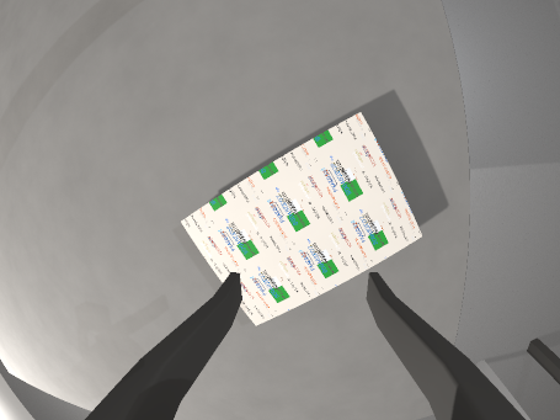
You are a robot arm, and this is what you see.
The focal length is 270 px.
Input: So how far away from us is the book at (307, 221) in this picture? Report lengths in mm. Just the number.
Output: 224
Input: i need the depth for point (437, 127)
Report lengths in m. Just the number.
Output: 0.218
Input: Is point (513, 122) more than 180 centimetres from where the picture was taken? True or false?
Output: False.
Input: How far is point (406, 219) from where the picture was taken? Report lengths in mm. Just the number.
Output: 218
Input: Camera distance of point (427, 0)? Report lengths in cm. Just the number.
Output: 18.8
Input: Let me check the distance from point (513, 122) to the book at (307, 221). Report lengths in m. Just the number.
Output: 1.299
